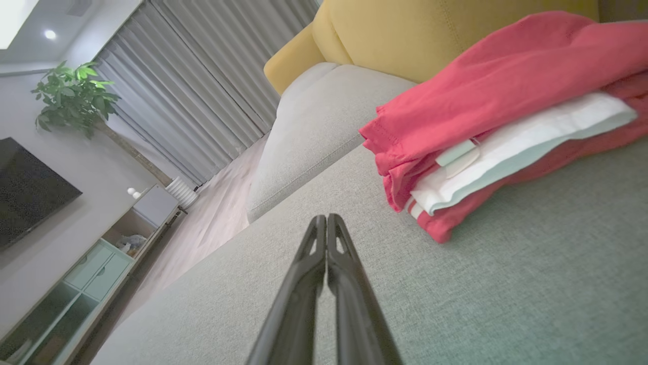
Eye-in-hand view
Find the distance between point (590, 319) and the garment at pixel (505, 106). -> 0.12 m
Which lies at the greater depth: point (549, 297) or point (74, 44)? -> point (74, 44)
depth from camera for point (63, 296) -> 1.65 m
